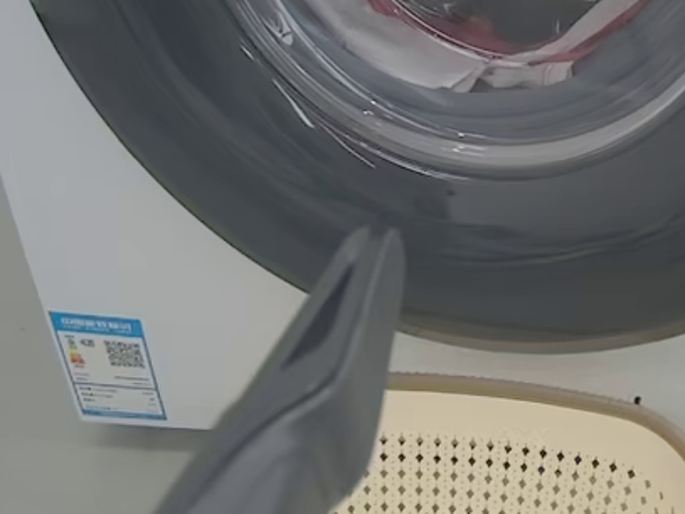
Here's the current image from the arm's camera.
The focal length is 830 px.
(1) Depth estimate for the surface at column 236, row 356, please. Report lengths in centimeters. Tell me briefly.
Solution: The distance from the camera to the surface at column 236, row 356 is 58.9 centimetres.
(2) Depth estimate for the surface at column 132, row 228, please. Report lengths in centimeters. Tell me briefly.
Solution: The distance from the camera to the surface at column 132, row 228 is 54.2 centimetres.
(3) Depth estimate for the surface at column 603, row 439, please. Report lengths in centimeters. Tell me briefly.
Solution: The distance from the camera to the surface at column 603, row 439 is 49.9 centimetres.
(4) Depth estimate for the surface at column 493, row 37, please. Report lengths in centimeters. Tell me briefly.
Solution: The distance from the camera to the surface at column 493, row 37 is 47.1 centimetres.
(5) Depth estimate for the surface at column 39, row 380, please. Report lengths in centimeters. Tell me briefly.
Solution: The distance from the camera to the surface at column 39, row 380 is 73.4 centimetres.
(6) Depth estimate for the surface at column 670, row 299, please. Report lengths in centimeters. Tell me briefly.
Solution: The distance from the camera to the surface at column 670, row 299 is 36.3 centimetres.
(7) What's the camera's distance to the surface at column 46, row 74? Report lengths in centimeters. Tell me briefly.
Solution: The distance between the lens and the surface at column 46, row 74 is 48.8 centimetres.
